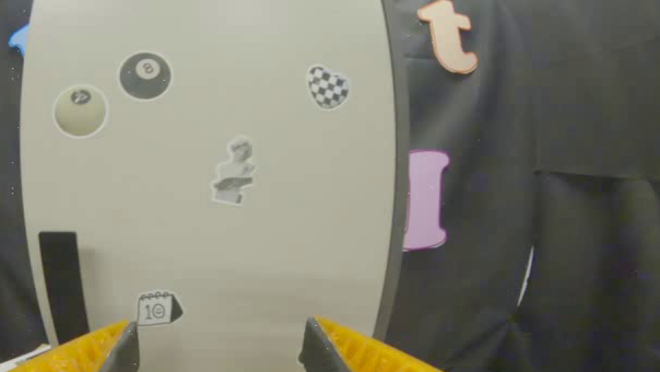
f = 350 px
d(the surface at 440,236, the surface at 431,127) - 33.7 centimeters
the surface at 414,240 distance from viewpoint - 94.2 centimeters
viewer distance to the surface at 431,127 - 93.9 centimeters
